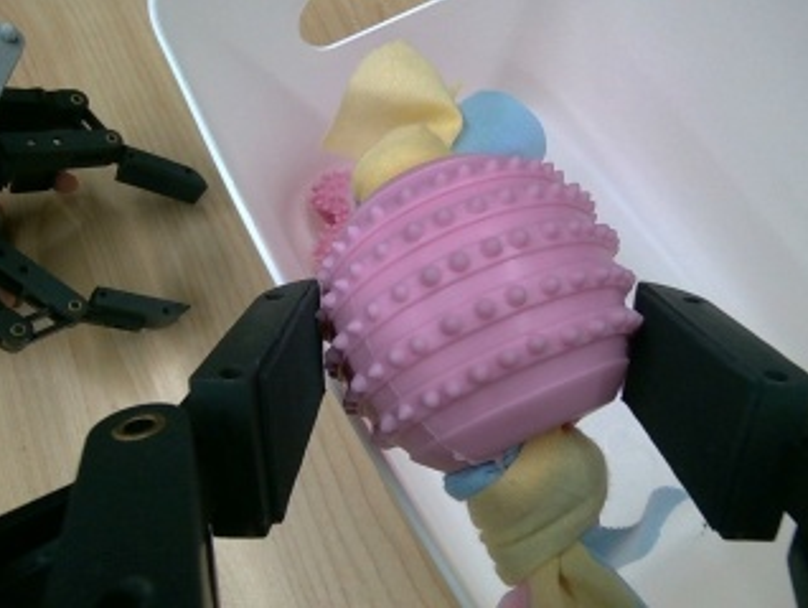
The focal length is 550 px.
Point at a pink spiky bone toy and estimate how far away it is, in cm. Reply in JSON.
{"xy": [481, 321], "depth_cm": 8.1}
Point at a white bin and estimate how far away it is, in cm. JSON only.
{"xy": [755, 118], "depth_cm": 20.4}
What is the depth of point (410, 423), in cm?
8.4
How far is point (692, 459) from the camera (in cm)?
8.1
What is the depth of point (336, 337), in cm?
9.3
